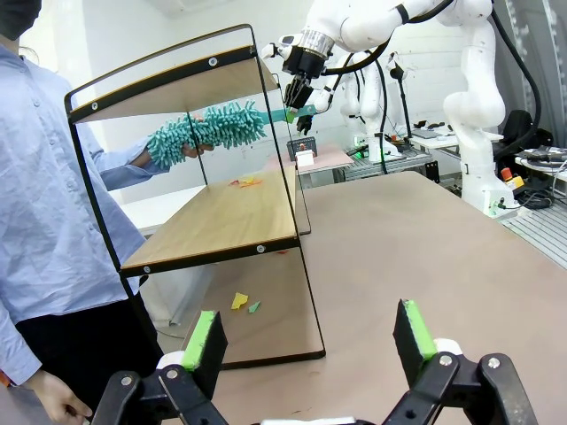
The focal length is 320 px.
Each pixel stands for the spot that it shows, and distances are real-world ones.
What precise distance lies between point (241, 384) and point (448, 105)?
940 millimetres

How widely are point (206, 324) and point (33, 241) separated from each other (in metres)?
0.458

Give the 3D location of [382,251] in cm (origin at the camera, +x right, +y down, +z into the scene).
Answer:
(18.0, 6.3, 56.8)

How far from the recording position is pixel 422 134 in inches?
90.12

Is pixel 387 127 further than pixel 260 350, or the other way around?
pixel 387 127

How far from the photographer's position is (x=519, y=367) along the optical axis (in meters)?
0.246

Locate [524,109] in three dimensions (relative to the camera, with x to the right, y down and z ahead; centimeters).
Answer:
(268.6, -121.1, 273.4)

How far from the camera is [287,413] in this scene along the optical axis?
0.286 m

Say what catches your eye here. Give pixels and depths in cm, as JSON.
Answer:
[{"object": "shelf", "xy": [222, 217], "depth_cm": 42.1}]

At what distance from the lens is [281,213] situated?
0.376 meters

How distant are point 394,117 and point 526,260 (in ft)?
8.022

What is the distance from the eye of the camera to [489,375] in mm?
75

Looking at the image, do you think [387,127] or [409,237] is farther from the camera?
[387,127]

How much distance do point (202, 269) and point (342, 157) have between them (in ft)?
5.014

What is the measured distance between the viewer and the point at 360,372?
0.319 m

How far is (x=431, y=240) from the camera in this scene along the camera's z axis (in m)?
0.562

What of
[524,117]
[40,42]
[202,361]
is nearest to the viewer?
[202,361]

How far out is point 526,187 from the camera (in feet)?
3.098
